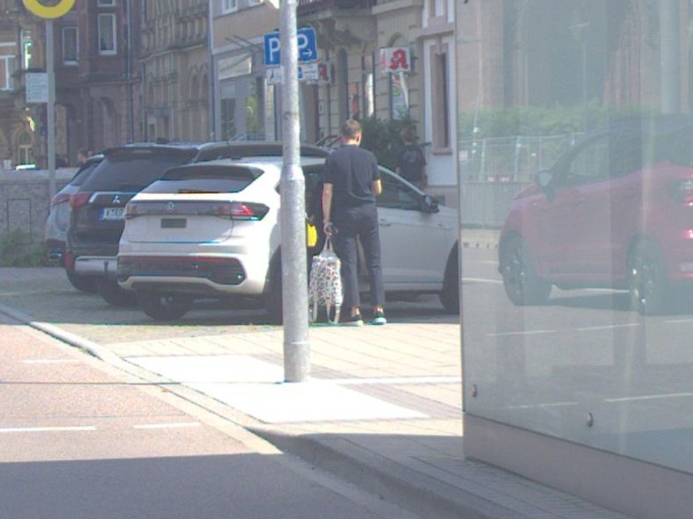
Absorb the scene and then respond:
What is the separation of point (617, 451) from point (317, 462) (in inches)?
123

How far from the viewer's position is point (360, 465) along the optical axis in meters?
13.3

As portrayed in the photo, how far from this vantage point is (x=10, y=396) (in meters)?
18.3

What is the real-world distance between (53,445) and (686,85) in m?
5.67

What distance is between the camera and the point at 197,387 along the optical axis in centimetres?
1904

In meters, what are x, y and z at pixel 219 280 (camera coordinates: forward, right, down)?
(26.20, -1.11, 0.19)

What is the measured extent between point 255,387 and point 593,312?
7.55 m

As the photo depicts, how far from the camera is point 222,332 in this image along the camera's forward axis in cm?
2528

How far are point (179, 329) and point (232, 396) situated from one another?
25.2 ft

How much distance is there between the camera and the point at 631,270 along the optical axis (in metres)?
11.0

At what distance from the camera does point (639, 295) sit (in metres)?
11.1

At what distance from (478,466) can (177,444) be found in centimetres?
265

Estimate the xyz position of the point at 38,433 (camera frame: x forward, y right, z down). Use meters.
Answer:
(15.59, -1.59, 0.90)

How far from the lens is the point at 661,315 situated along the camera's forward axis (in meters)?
10.8

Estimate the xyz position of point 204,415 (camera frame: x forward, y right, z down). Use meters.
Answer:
(16.82, -0.79, 0.87)

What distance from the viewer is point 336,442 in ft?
46.9

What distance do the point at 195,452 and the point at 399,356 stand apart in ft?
24.5

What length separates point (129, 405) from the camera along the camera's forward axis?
17689mm
